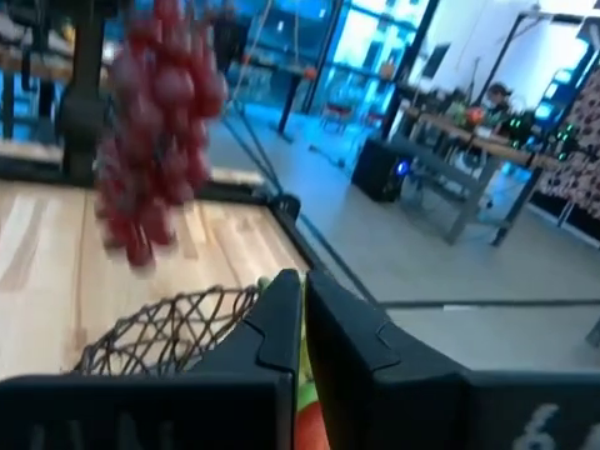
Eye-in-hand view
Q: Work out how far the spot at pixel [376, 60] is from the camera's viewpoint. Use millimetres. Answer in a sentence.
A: The spot at pixel [376, 60] is at a depth of 4782 mm.
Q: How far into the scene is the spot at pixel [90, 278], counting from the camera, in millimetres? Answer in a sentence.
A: The spot at pixel [90, 278] is at a depth of 498 mm.
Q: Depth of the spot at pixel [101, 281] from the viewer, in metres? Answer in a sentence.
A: The range from the camera to the spot at pixel [101, 281] is 0.498 m.
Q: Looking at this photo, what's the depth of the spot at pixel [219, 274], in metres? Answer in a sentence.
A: The camera is separated from the spot at pixel [219, 274] by 0.590 m.
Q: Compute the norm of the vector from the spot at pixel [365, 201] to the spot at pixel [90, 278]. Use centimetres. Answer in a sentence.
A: Going straight from the spot at pixel [365, 201] to the spot at pixel [90, 278] covers 312.8 cm.
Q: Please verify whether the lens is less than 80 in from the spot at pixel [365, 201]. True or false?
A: false
